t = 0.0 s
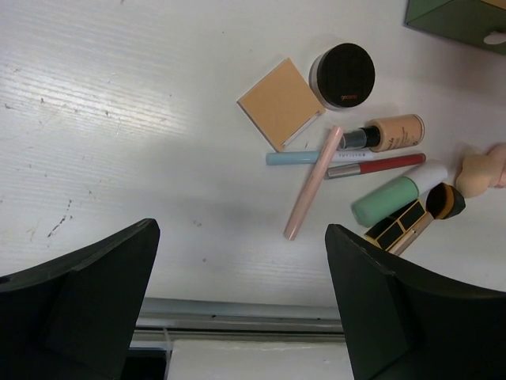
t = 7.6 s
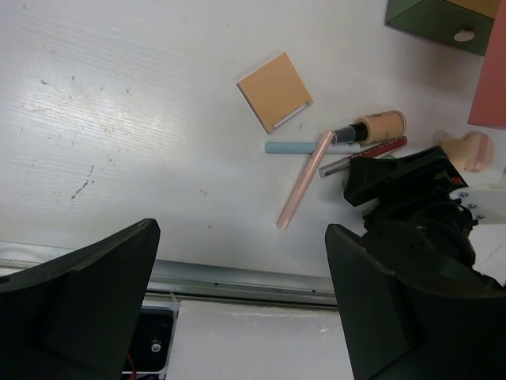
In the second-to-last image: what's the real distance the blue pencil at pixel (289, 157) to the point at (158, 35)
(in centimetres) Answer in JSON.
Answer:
{"value_cm": 16.8}
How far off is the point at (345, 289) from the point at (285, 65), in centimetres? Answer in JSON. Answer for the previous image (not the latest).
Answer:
{"value_cm": 24.9}
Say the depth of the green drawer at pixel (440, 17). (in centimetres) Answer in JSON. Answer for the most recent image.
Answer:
{"value_cm": 35.8}
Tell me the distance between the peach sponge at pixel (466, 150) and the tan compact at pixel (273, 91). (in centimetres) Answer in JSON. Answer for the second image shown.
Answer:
{"value_cm": 29.3}
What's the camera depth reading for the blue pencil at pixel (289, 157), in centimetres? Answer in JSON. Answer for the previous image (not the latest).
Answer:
{"value_cm": 32.3}
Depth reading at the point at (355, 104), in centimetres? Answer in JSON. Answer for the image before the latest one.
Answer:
{"value_cm": 31.5}
